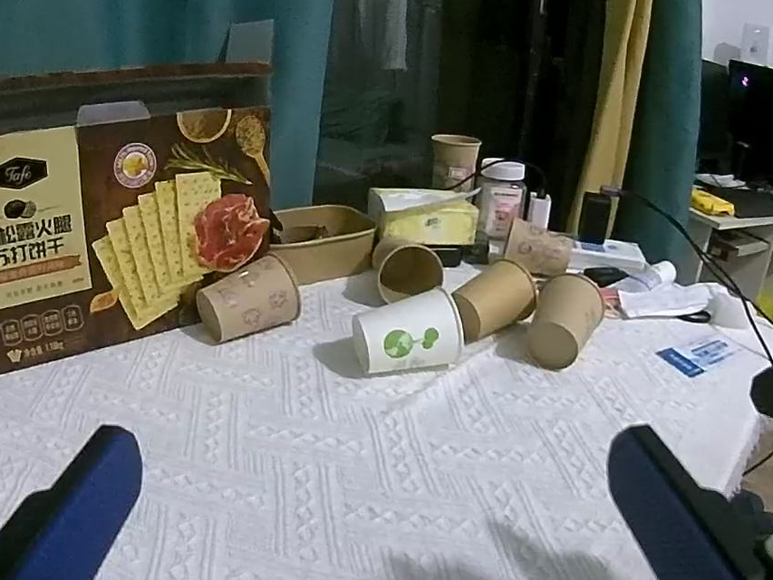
With a close-up lens at one fixed working distance, which of the brown paper cup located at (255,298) or the cracker box located at (94,200) would take less scanning to image completely? The brown paper cup
If the arm reached for the image centre instead of the cracker box located at (94,200), which way would it be off from the cracker box located at (94,200), right or left? Right
